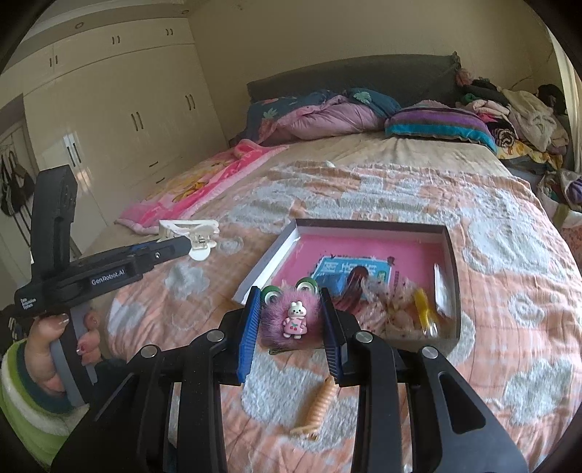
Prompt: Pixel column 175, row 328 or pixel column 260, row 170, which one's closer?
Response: Pixel column 175, row 328.

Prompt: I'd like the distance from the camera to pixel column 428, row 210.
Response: 42.7 cm.

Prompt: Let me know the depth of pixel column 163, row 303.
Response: 38.7 cm.

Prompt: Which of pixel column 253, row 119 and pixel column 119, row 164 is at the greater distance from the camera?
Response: Pixel column 119, row 164.

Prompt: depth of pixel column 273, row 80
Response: 191.9 cm.

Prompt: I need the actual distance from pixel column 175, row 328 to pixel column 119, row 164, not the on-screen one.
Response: 220.9 cm.

